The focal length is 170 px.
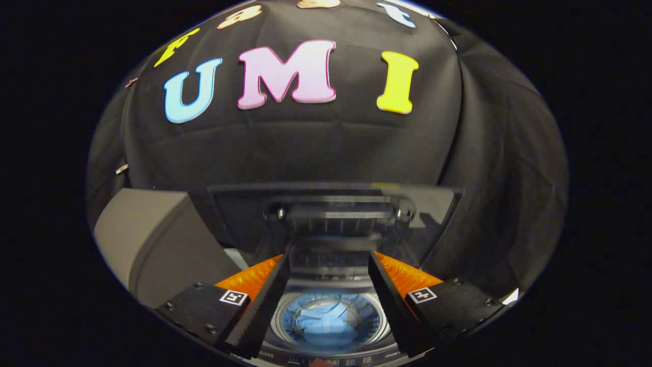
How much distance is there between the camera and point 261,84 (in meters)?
0.436

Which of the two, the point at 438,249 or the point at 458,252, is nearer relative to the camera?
the point at 458,252

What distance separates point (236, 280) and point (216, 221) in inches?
34.76

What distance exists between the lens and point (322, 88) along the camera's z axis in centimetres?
47.1

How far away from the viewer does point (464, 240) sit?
1.815 ft

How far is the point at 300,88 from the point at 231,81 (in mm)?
281

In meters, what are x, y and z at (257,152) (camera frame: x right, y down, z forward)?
(-0.275, -0.168, 0.583)

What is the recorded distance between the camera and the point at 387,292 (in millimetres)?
83

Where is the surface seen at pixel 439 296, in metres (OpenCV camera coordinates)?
(0.058, 0.064, 0.054)

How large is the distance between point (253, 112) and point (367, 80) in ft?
1.405

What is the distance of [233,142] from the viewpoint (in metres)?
0.550

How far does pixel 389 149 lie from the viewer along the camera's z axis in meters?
0.612

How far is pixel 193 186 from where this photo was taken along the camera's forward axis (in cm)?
63.4

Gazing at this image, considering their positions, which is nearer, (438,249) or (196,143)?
(196,143)

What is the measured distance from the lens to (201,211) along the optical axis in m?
0.713

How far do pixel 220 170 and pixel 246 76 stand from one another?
0.455 meters

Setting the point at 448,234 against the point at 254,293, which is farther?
the point at 448,234
